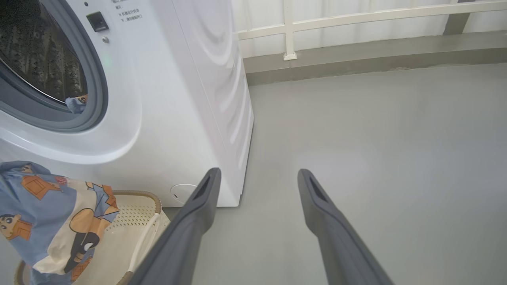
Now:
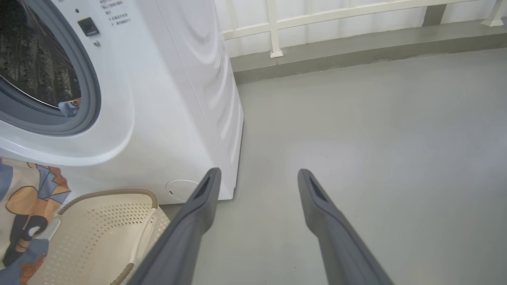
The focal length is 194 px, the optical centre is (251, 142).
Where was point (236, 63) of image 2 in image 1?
[249, 64]
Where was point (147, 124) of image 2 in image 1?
[154, 125]
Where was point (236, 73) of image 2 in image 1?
[248, 74]
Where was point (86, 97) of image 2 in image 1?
[92, 94]
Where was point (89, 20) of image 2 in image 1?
[98, 14]
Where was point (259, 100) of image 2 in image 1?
[270, 104]
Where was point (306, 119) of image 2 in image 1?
[318, 126]
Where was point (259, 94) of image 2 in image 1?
[270, 97]
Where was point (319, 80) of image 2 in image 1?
[333, 86]
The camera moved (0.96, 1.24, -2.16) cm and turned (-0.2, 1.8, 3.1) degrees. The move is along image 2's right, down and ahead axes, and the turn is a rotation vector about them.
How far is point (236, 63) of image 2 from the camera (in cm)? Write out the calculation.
Match in image 1: (249, 64)
Lens distortion: small
With the camera's turn undone = (249, 64) rotated by (0.2, -1.8, -3.1) degrees = (239, 64)
Disparity in x = 239 - 236 = 3 px, too small to triangulate
Depth by eye ≈ 104.4 cm
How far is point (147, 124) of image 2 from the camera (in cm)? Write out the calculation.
Match in image 1: (154, 125)
Lens distortion: small
With the camera's turn undone = (154, 125) rotated by (0.2, -1.8, -3.1) degrees = (145, 130)
Disparity in y = 130 - 124 = 6 px, too small to triangulate
Depth by eye ≈ 35.0 cm
